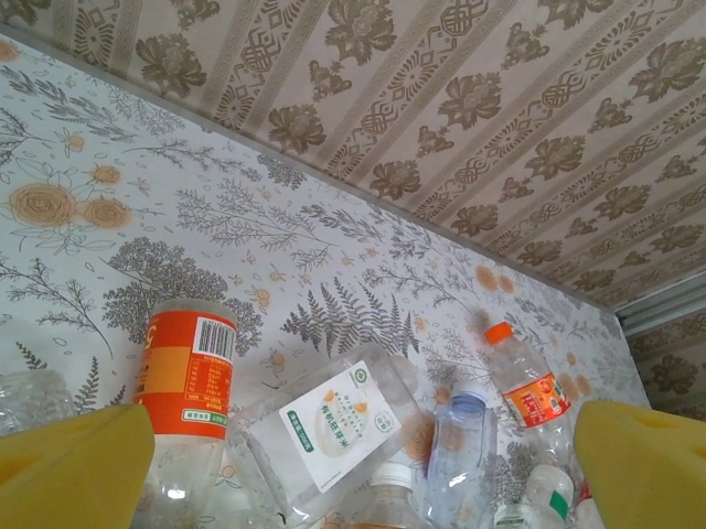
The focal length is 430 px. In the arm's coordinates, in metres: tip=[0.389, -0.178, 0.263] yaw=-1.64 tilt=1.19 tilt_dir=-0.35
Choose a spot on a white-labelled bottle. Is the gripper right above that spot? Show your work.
White-labelled bottle: pixel (337, 423)
Spot straight below the gripper: (138, 527)
Error right in the picture ≈ 0.105 m
Error up in the picture ≈ 0.065 m
Picture right, in the arm's axes = (cos(yaw), sin(yaw)) = (cos(-1.64), sin(-1.64)) = (-0.069, -0.998)
Picture up, in the arm's axes = (-sin(yaw), cos(yaw)) = (0.998, -0.069)
Move = error right × picture right + error up × picture up = 0.105 × (-0.069, -0.998) + 0.065 × (0.998, -0.069) = (0.058, -0.109) m
Goal = tip + move = (0.389, -0.178) + (0.058, -0.109) = (0.447, -0.287) m
Distance to move = √(0.058² + (-0.109)²) = 0.123 m
Lined up (within 0.02 m)? 0.123 ≥ 0.02, so no
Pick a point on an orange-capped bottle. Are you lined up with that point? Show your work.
Orange-capped bottle: pixel (530, 390)
Spot straight below the gripper: (138, 527)
Error right in the picture ≈ 0.345 m
Error up in the picture ≈ 0.138 m
Picture right, in the arm's axes = (cos(yaw), sin(yaw)) = (cos(-1.64), sin(-1.64)) = (-0.069, -0.998)
Picture up, in the arm's axes = (-sin(yaw), cos(yaw)) = (0.998, -0.069)
Move = error right × picture right + error up × picture up = 0.345 × (-0.069, -0.998) + 0.138 × (0.998, -0.069) = (0.114, -0.354) m
Goal = tip + move = (0.389, -0.178) + (0.114, -0.354) = (0.503, -0.532) m
Distance to move = √(0.114² + (-0.354)²) = 0.372 m
Lined up (within 0.02 m)? 0.372 ≥ 0.02, so no
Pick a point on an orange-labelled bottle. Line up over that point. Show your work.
Orange-labelled bottle: pixel (184, 369)
Spot straight below the gripper: (138, 527)
Error right in the picture ≈ -0.007 m (measured parallel to the ground, though from here the point appears right of the landing spot)
Error up in the picture ≈ 0.078 m
Picture right, in the arm's axes = (cos(yaw), sin(yaw)) = (cos(-1.64), sin(-1.64)) = (-0.069, -0.998)
Picture up, in the arm's axes = (-sin(yaw), cos(yaw)) = (0.998, -0.069)
Move = error right × picture right + error up × picture up = -0.007 × (-0.069, -0.998) + 0.078 × (0.998, -0.069) = (0.078, 0.002) m
Goal = tip + move = (0.389, -0.178) + (0.078, 0.002) = (0.467, -0.176) m
Distance to move = √(0.078² + 0.002²) = 0.078 m
Lined up before the move (within 0.02 m)? 0.078 ≥ 0.02, so no
